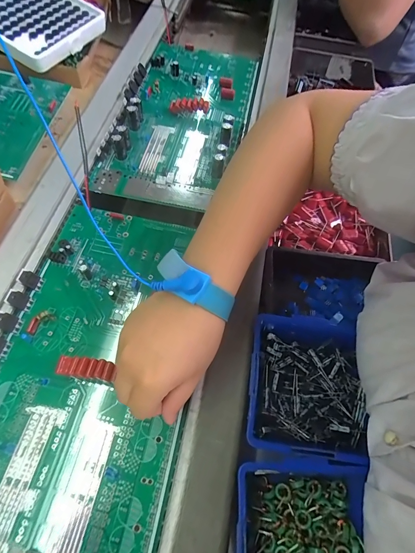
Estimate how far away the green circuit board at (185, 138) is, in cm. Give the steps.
Opposite edges: (183, 46), (150, 202)
True span ~ 23.6 cm
Span in pixels = sqrt((183 - 150)**2 + (202 - 46)**2) = 159 px
Focal length ~ 310 px
Distance from the camera = focal length * true span / span in pixels = 310 * 23.6 / 159 = 46.0 cm
